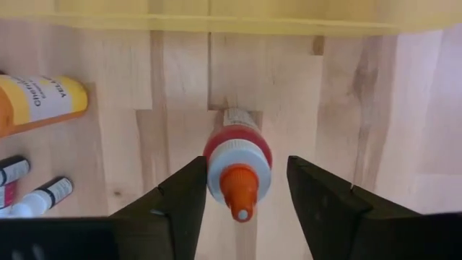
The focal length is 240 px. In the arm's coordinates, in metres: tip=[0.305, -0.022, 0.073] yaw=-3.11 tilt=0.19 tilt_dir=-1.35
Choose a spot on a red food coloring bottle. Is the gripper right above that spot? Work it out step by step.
Red food coloring bottle: pixel (237, 162)
Spot straight below the gripper: (251, 168)
Gap right in the image: about -0.007 m
Gap up in the image: about 0.007 m
Image right, in the arm's axes = (cos(yaw), sin(yaw)) = (cos(-3.11), sin(-3.11)) = (-1.000, -0.032)
Image up, in the arm's axes = (-sin(yaw), cos(yaw)) = (0.032, -1.000)
Move = gap right * image right + gap up * image up = -0.007 * (-1.000, -0.032) + 0.007 * (0.032, -1.000) = (0.007, -0.007) m
New position = tip + move = (0.305, -0.022) + (0.007, -0.007) = (0.312, -0.029) m
Distance to move = sqrt(0.007^2 + (-0.007)^2) = 0.010 m
Lined up (within 0.02 m)? 0.010 < 0.02, so yes
